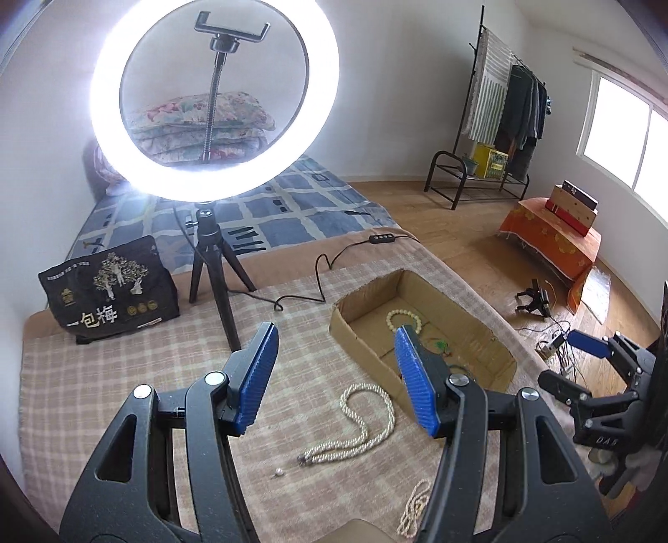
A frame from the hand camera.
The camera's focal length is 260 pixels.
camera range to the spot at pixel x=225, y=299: 32.1 cm
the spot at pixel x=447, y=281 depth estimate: 51.3 cm
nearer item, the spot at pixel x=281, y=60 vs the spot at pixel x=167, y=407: the spot at pixel x=167, y=407
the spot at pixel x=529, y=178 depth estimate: 221.9 cm
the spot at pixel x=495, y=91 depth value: 134.9 cm
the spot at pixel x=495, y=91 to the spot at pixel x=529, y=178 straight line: 137.0 cm
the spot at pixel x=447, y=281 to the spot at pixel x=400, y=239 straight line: 17.6 cm
